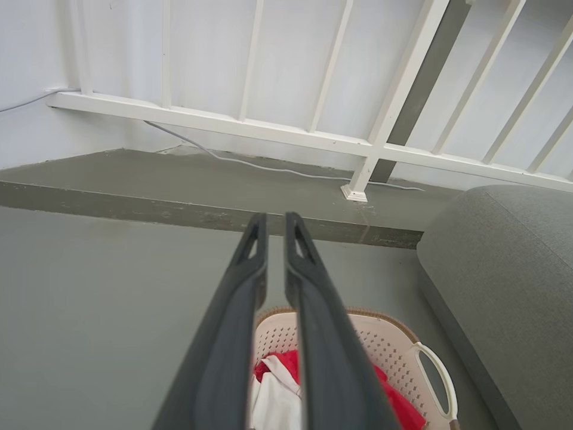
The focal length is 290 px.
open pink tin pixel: not in view
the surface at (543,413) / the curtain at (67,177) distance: not found
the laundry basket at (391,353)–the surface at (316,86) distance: 78 cm
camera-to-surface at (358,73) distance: 94 cm
